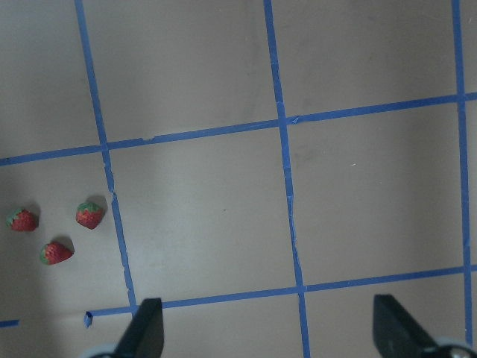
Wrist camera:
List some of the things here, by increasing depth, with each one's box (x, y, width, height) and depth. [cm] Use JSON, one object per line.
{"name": "red strawberry", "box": [76, 202, 28, 28], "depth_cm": 45.5}
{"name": "red strawberry", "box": [7, 208, 30, 23], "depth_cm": 46.1}
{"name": "red strawberry", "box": [40, 242, 33, 23], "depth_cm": 46.5}

